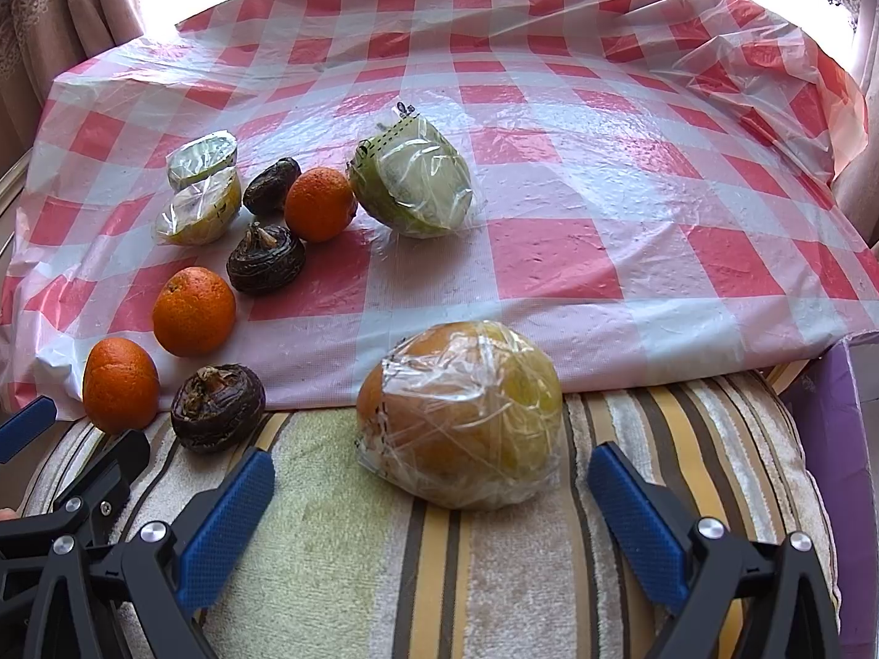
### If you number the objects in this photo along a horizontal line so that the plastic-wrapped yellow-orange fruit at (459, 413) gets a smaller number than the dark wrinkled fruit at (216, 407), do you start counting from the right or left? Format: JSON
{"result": "right"}

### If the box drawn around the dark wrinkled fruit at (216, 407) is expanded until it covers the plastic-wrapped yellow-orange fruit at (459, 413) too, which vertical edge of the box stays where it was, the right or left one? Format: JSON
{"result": "left"}

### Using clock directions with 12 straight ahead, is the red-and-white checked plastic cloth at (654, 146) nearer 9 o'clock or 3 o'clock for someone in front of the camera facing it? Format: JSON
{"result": "9 o'clock"}

